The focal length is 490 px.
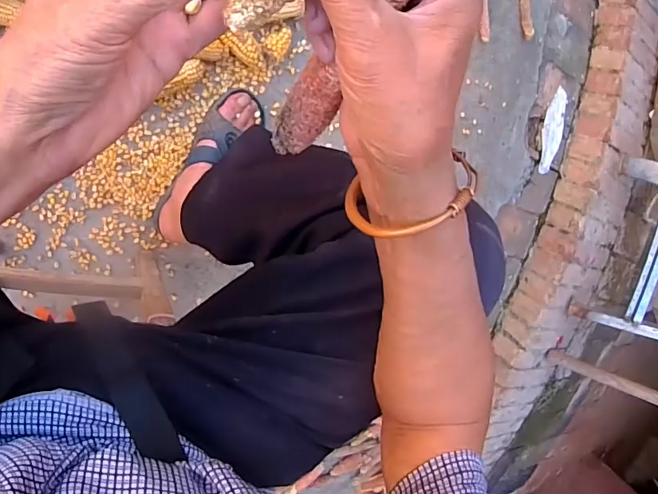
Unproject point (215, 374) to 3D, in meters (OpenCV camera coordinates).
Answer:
(-0.088, 0.106, 0.386)

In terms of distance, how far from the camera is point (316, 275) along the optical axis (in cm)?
37.9

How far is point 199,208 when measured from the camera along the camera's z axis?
1.955 feet

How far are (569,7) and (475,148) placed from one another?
0.435 metres

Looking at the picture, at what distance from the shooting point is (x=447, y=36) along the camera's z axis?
178 millimetres

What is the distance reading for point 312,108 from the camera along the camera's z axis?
0.245 meters

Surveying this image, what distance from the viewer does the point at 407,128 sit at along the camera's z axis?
0.184 metres

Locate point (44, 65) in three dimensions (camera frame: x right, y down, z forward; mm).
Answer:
(-95, -61, 138)

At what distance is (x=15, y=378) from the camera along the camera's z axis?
310mm

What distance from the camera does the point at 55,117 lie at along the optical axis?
0.505 feet

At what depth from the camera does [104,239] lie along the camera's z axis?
2.264ft

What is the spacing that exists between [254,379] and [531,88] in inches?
35.12

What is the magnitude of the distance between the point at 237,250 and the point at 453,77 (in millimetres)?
383

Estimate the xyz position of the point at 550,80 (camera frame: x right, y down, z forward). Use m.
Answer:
(0.531, -0.342, 1.004)

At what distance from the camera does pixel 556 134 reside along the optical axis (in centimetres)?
106.6
